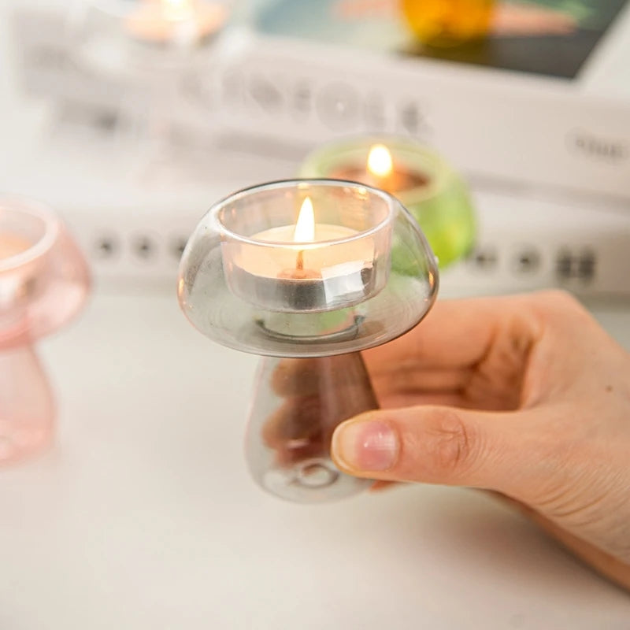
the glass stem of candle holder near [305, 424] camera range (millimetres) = 443
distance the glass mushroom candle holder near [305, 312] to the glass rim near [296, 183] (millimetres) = 47
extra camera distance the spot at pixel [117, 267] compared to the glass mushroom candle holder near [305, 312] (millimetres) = 214
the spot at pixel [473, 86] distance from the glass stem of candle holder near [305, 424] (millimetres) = 195
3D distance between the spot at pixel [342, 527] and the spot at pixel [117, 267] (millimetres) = 169
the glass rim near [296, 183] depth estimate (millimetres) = 425
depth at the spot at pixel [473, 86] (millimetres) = 591
